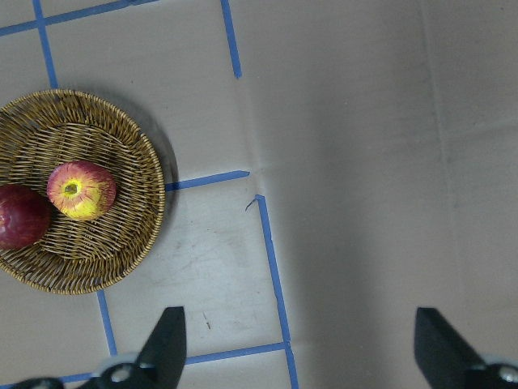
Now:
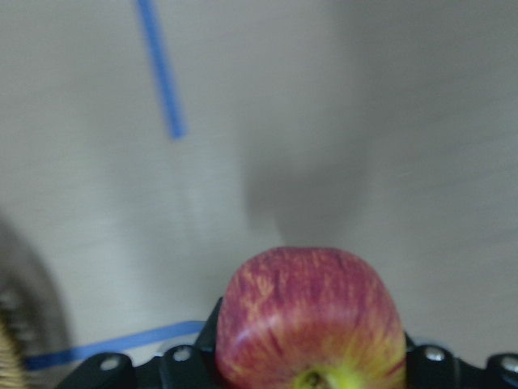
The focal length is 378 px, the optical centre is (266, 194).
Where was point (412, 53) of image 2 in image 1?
[312, 39]
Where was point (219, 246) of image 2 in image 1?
[208, 121]
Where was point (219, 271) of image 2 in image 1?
[206, 134]
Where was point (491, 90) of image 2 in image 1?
[347, 62]
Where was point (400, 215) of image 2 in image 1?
[299, 117]
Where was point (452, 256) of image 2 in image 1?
[323, 142]
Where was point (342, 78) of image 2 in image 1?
[279, 46]
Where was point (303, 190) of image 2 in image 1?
[254, 97]
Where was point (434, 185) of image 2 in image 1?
[317, 104]
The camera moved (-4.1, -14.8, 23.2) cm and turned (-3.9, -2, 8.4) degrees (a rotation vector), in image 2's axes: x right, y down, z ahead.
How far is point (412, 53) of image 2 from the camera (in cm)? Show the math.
Same point in image 1: (312, 39)
Lens distortion: small
Without the rotation = (312, 39) rotated by (3.9, 2, -8.4) degrees = (301, 1)
Parallax in x = 301 − 412 = -111 px
Pixels from centre = 301 − 266 = 35 px
Depth = (focal length × move right − pixels from centre × move ahead) ÷ parallax = (378 × (-4.1) − 35 × 23.2) ÷ (-111) = (-1549.8 − 812) ÷ (-111) = -2361.8 ÷ (-111) = 21.3 cm
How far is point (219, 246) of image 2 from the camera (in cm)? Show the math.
Same point in image 1: (208, 121)
Lens distortion: small
Without the rotation = (208, 121) rotated by (3.9, 2, -8.4) degrees = (209, 103)
Parallax in y = 103 − 246 = -143 px
Pixels from centre = 103 − 194 = -91 px
Depth = (focal length × move down − pixels from centre × move ahead) ÷ parallax = (378 × (-14.8) − (-91) × 23.2) ÷ (-143) = (-5594.4 − (-2111.2)) ÷ (-143) = -3483.2 ÷ (-143) = 24.4 cm
